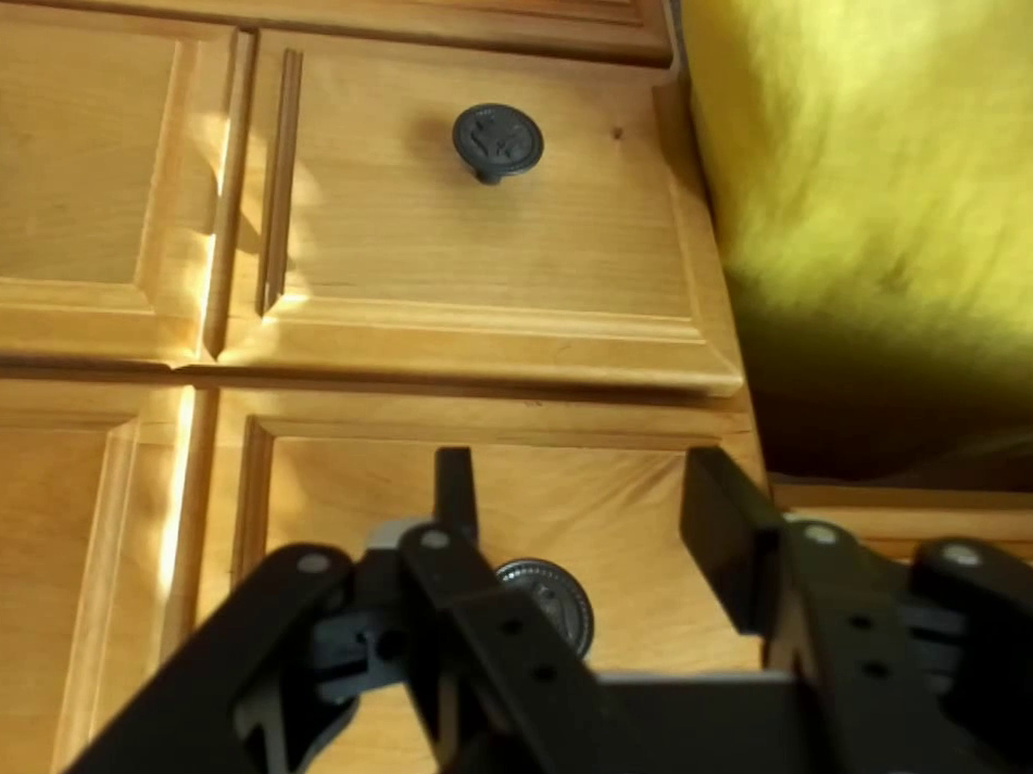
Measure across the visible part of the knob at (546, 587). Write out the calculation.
Physical size ~ 2.6 cm
Endpoints: (518, 559), (593, 635)
Size in pixels = sqrt((593 - 518)**2 + (635 - 559)**2) = 107 px
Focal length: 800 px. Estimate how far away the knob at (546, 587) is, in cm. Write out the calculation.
Depth = focal length * physical size / size in pixels = 800 * 2.6 / 107 = 19.4 cm
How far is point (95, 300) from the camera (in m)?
0.244
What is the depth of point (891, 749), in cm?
7.4
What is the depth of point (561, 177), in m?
0.288
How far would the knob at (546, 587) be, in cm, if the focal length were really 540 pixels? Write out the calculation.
Depth = focal length * physical size / size in pixels = 540 * 2.6 / 107 = 13.1 cm
